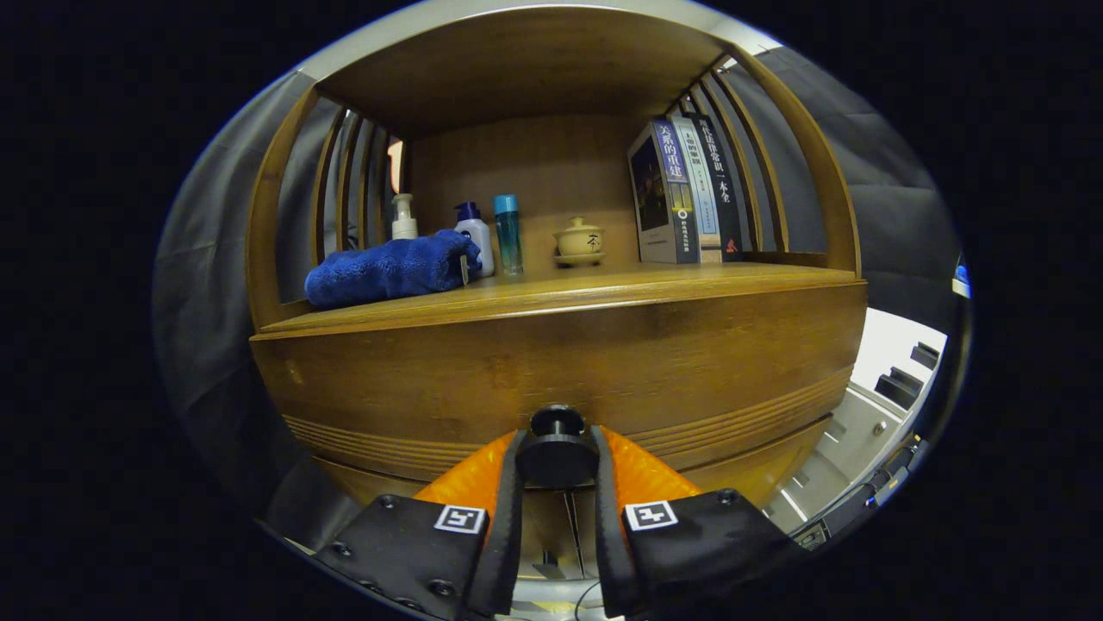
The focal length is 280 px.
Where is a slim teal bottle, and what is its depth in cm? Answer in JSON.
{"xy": [507, 218], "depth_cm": 37.2}
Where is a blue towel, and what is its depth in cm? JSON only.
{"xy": [403, 268], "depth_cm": 19.9}
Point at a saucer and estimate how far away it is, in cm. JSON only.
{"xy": [576, 260], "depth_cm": 38.7}
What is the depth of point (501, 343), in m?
0.144
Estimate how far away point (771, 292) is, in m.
0.141
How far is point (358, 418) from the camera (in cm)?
15.5
